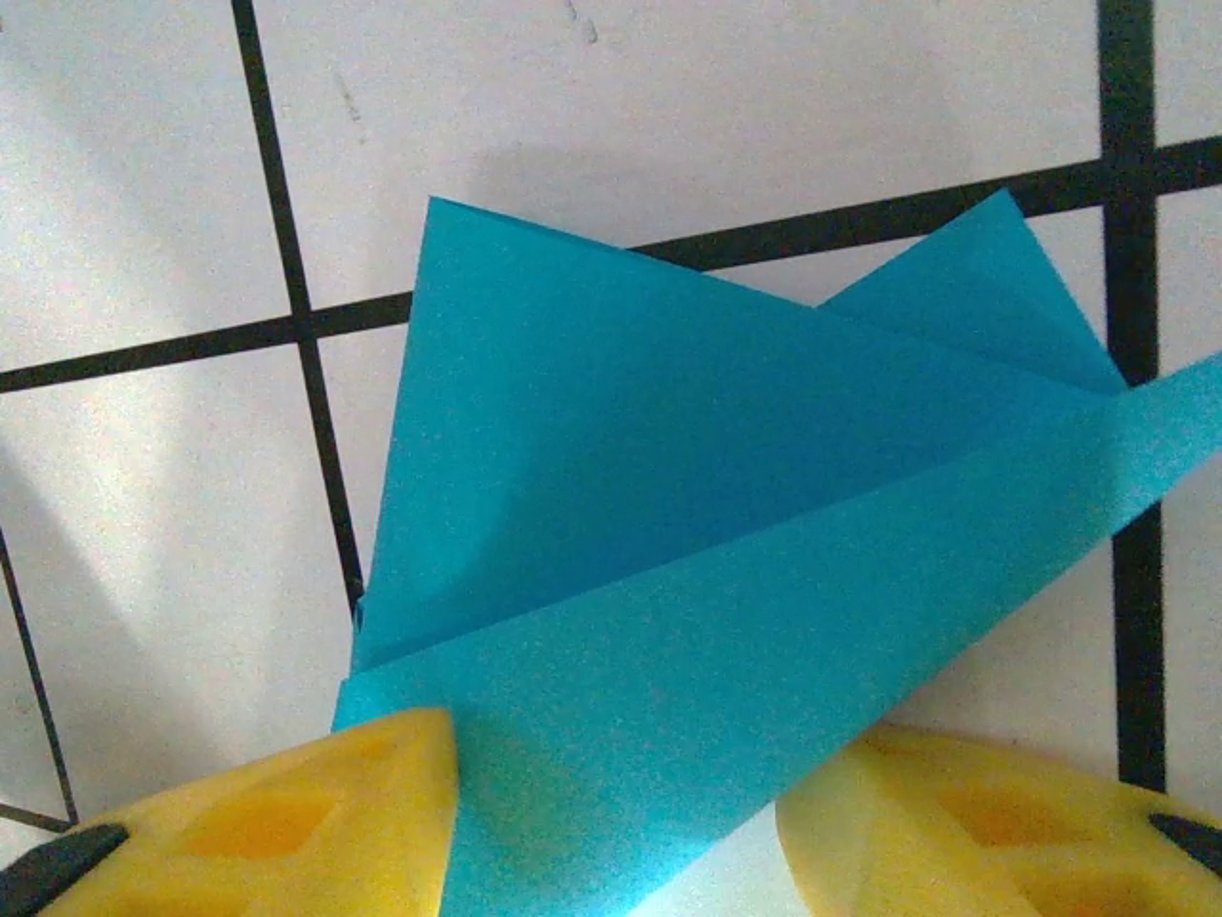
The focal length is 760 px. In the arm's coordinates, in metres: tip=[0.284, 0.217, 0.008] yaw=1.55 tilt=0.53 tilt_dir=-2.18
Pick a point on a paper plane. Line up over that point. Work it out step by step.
Paper plane: at (726, 575)
Spot straight below the gripper: (627, 745)
Offset right in the picture ≈ 0.015 m
Offset up in the picture ≈ 0.026 m
Picture right, in the arm's axes = (cos(yaw), sin(yaw)) = (cos(1.55), sin(1.55)) = (0.021, 1.000)
Picture up, in the arm's axes = (-sin(yaw), cos(yaw)) = (-1.000, 0.021)
Move = offset right × picture right + offset up × picture up = 0.015 × (0.021, 1.000) + 0.026 × (-1.000, 0.021) = (-0.026, 0.016) m
New position = tip + move = (0.284, 0.217) + (-0.026, 0.016) = (0.258, 0.233) m
Distance to move = √((-0.026)² + 0.016²) = 0.031 m
Lined up already (within 0.02 m)? 0.031 ≥ 0.02, so no
